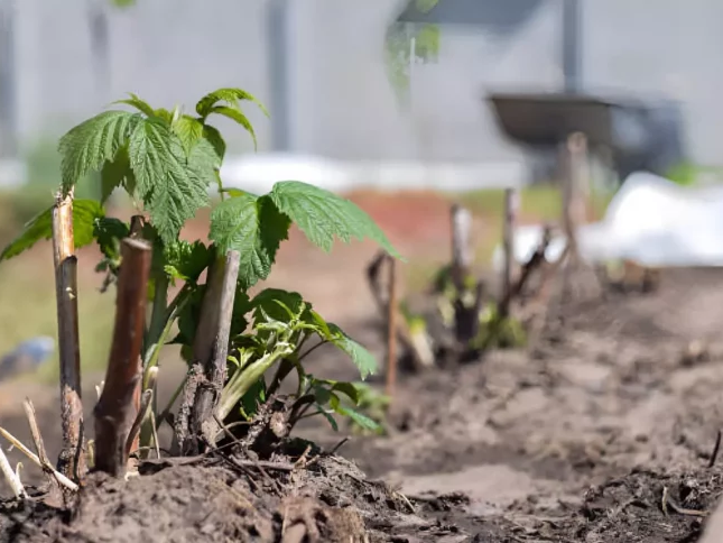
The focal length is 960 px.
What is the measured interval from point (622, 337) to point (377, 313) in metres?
1.90

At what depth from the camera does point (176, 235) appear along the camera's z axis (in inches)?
77.8

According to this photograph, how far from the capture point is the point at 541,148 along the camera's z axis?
38.8 ft

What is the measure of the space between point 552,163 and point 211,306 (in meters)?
13.4

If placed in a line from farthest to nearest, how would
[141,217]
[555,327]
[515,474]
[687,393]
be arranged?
[555,327]
[687,393]
[515,474]
[141,217]

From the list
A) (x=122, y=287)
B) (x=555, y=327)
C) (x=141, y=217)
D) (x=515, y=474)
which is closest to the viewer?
(x=122, y=287)

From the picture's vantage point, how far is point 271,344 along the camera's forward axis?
2.17 meters

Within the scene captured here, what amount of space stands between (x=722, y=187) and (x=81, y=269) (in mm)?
5912

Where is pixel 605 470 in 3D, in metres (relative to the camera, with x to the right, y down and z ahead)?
(0.83, 0.67, 3.26)

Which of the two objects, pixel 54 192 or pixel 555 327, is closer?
pixel 54 192

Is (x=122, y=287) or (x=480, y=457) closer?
(x=122, y=287)

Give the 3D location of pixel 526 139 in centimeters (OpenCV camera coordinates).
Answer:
(188, -150, 1101)

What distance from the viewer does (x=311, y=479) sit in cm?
208

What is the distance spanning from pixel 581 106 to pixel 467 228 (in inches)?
204

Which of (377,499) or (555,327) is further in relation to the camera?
(555,327)

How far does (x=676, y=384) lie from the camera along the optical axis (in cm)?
449

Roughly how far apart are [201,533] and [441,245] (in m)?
9.29

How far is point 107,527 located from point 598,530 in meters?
1.11

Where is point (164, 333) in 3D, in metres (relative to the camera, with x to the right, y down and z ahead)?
(-0.43, 0.14, 2.10)

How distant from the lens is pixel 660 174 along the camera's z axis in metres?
11.4

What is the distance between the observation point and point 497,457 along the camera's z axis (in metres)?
3.66

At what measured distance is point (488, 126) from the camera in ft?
51.1

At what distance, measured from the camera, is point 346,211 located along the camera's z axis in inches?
81.0
